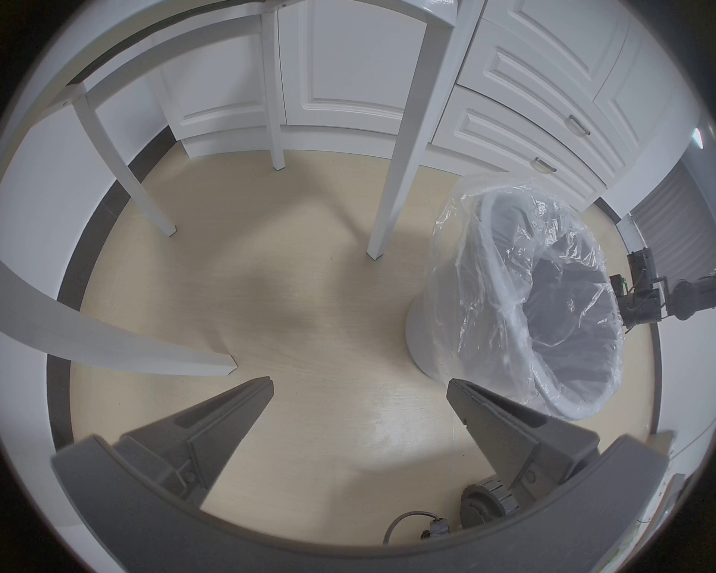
Prompt: Depth check: which is nearer the camera, the point at (x=482, y=229) or the point at (x=351, y=241)?
Response: point at (x=482, y=229)

Prompt: From the camera, how far is the point at (x=402, y=172), in meters? Leave out the unit.
Response: 0.199

Prompt: Quick one: depth of the point at (x=214, y=250), in meters? Leave out the unit.
Response: 0.345

Prompt: How far away from the viewer does the point at (x=304, y=210) sit, in meters? Leave out the unit.
Response: 0.407

Prompt: Camera-wise, the point at (x=362, y=226) or the point at (x=416, y=349), which is closer?
Response: point at (x=416, y=349)

Prompt: How far are the point at (x=351, y=241) and the point at (x=214, y=250) from each other, in meters? Leave out the unit.
Response: 0.291

Prompt: How far is the point at (x=304, y=210) away from the point at (x=402, y=172), in meters? Leave out the unit.
Response: 0.271

